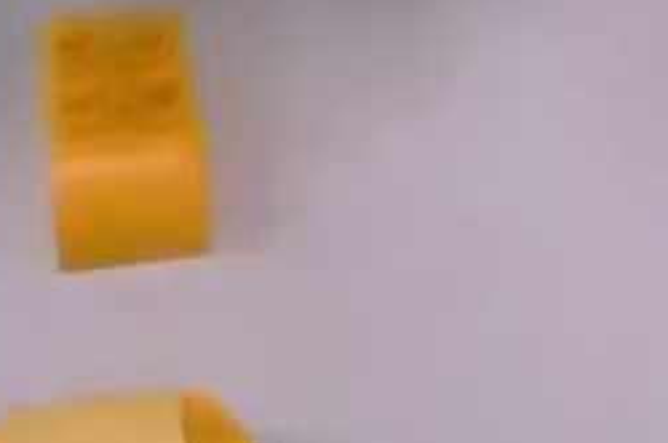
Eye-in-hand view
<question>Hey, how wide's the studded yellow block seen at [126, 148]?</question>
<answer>3.1 cm</answer>
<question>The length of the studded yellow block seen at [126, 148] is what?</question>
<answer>5.4 cm</answer>
